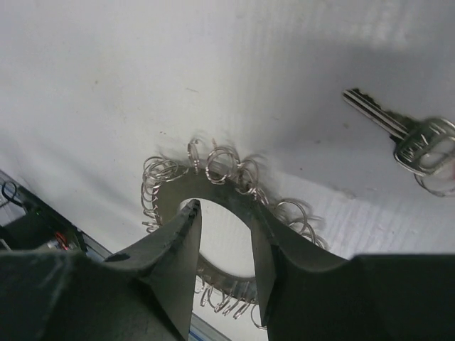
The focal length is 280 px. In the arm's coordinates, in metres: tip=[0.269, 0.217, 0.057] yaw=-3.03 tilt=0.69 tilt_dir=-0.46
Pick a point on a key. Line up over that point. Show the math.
Key: pixel (416, 138)
Spot straight below the gripper: (260, 175)
Error right in the picture ≈ 0.073 m
Error up in the picture ≈ 0.044 m
Picture right, in the arm's axes = (cos(yaw), sin(yaw)) = (cos(-3.03), sin(-3.03)) = (-0.994, -0.111)
Picture up, in the arm's axes = (-sin(yaw), cos(yaw)) = (0.111, -0.994)
Move = error right × picture right + error up × picture up = 0.073 × (-0.994, -0.111) + 0.044 × (0.111, -0.994) = (-0.068, -0.052) m
Target = tip + move = (0.269, 0.217) + (-0.068, -0.052) = (0.201, 0.165) m
Length of the move = √((-0.068)² + (-0.052)²) = 0.086 m
Lined up to begin with (within 0.02 m)? 0.086 ≥ 0.02, so no
